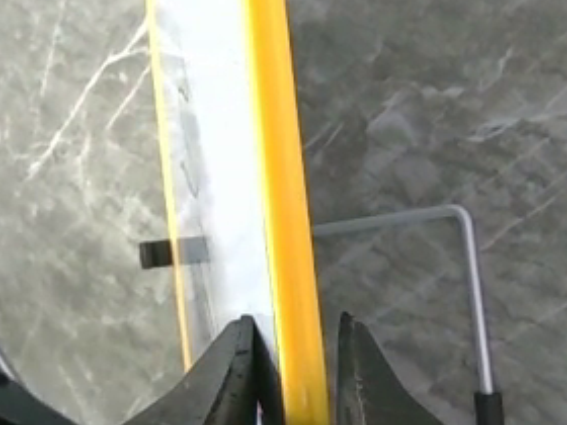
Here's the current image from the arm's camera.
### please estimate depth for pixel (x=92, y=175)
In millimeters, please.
466 mm

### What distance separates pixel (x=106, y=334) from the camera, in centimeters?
46.0 cm

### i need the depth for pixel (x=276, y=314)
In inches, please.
4.3 in

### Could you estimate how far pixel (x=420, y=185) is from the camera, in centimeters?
31.5 cm

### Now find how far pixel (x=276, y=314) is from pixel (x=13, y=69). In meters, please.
0.459 m

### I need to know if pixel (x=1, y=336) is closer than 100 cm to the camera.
yes

